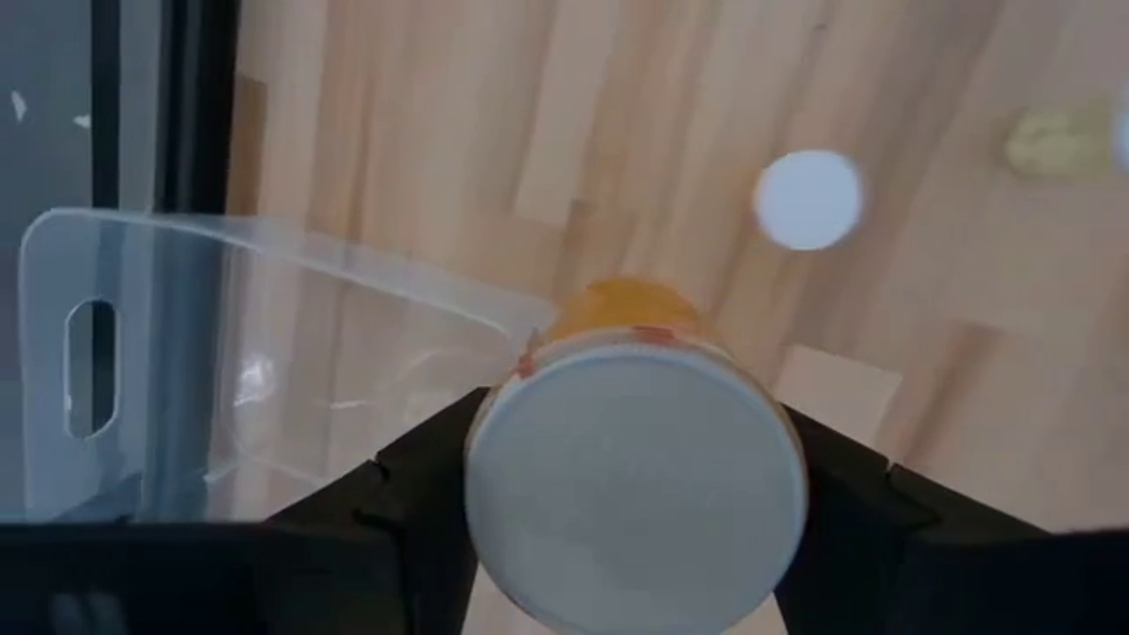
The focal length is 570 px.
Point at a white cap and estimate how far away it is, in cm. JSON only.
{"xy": [808, 186], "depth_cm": 14.4}
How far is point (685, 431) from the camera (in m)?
0.07
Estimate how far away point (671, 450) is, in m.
0.07
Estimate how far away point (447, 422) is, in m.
0.09
